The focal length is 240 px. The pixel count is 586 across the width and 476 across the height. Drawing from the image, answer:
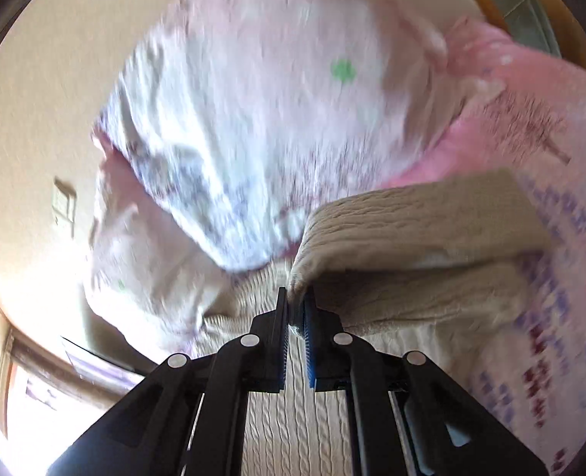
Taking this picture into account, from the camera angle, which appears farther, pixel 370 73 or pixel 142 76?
pixel 142 76

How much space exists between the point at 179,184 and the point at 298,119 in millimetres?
166

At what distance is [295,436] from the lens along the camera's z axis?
172 millimetres

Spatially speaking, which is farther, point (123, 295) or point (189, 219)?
point (123, 295)

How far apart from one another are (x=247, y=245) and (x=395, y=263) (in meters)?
0.216

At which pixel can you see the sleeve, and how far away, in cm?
(411,231), 10.7 cm

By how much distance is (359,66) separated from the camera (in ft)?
0.495

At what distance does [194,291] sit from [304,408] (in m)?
0.265

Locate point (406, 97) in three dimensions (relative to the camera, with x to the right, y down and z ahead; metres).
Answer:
(0.099, -0.122, 0.162)

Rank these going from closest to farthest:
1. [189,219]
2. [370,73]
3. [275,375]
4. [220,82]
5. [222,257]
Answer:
1. [275,375]
2. [370,73]
3. [220,82]
4. [189,219]
5. [222,257]

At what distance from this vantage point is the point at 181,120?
0.708ft

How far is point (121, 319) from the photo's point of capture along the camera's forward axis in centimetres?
41.7

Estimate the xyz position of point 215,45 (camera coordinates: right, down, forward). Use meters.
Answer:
(-0.075, -0.183, 0.160)

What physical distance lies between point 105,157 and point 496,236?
48.1 cm

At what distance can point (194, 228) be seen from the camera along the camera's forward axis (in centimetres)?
29.2

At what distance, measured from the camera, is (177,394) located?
0.052 m

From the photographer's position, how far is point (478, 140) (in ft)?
0.537

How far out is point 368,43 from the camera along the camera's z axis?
0.459 feet
